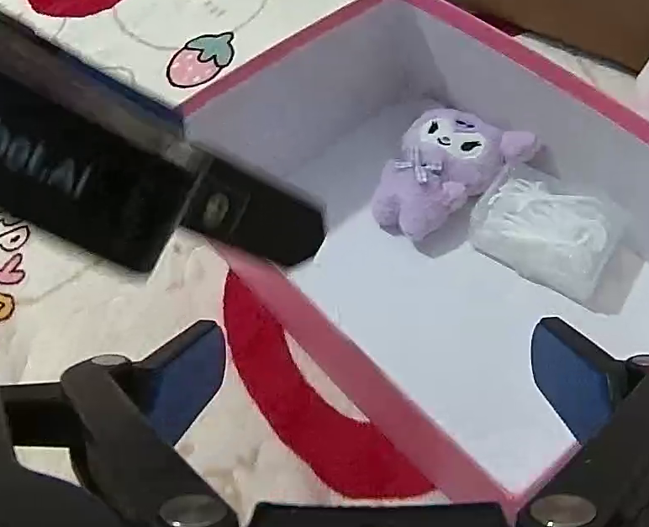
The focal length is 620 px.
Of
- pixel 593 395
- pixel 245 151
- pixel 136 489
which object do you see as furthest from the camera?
pixel 245 151

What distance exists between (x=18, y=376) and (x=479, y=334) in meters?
0.302

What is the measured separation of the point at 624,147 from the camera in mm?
329

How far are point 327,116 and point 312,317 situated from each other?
0.201 m

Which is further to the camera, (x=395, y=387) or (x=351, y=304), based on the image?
(x=351, y=304)

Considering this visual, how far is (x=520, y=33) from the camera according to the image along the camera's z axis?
508 mm

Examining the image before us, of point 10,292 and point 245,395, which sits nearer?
point 245,395

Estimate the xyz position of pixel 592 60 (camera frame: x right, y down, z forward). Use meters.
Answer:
(0.223, -0.167, 0.470)

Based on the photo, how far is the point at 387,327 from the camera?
0.385 meters

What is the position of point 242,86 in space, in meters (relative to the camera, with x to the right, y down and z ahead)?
(-0.052, -0.109, 0.379)

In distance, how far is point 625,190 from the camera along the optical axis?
35.2cm

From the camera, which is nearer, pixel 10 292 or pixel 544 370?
pixel 544 370

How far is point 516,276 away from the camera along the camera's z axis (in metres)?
0.389

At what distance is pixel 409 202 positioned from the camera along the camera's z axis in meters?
0.398

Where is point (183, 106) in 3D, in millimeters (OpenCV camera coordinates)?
(-86, -93, 364)

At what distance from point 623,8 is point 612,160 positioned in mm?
148

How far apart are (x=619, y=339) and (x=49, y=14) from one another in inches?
25.68

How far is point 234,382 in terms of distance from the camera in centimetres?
37.6

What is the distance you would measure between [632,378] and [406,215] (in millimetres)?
307

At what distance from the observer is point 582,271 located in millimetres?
360

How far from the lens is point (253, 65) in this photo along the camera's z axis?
37.5 cm

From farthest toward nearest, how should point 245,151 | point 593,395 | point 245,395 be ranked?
point 245,151, point 245,395, point 593,395

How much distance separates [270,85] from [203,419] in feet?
0.699
